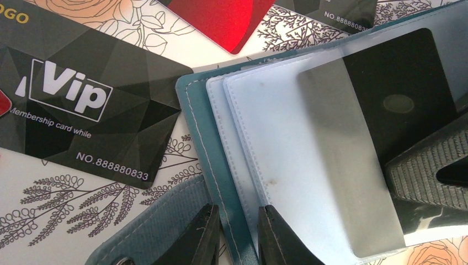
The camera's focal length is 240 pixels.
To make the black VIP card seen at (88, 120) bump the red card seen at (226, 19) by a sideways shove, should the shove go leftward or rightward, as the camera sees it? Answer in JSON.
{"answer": "rightward"}

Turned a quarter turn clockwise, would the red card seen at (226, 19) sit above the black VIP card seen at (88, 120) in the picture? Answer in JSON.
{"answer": "no"}

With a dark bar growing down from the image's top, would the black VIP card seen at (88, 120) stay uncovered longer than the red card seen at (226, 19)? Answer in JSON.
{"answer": "yes"}

